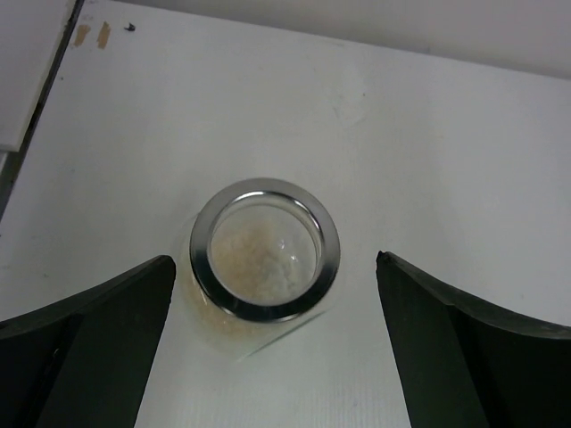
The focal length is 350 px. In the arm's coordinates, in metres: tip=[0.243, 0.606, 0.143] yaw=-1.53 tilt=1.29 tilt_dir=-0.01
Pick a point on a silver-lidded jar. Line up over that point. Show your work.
Silver-lidded jar: at (259, 263)
Where the gripper would land: (251, 305)
Offset right in the image ≈ 0.005 m
Offset up in the image ≈ 0.031 m
Image right, in the arm's axes = (cos(yaw), sin(yaw)) = (cos(-1.53), sin(-1.53)) = (0.041, -0.999)
Image up, in the arm's axes = (-sin(yaw), cos(yaw)) = (0.999, 0.041)
Move = offset right * image right + offset up * image up = 0.005 * (0.041, -0.999) + 0.031 * (0.999, 0.041) = (0.031, -0.004) m
Goal = tip + move = (0.243, 0.606) + (0.031, -0.004) = (0.274, 0.602) m
Length of the move = sqrt(0.031^2 + (-0.004)^2) = 0.031 m
Lined up to begin with (within 0.02 m)? 0.031 >= 0.02, so no
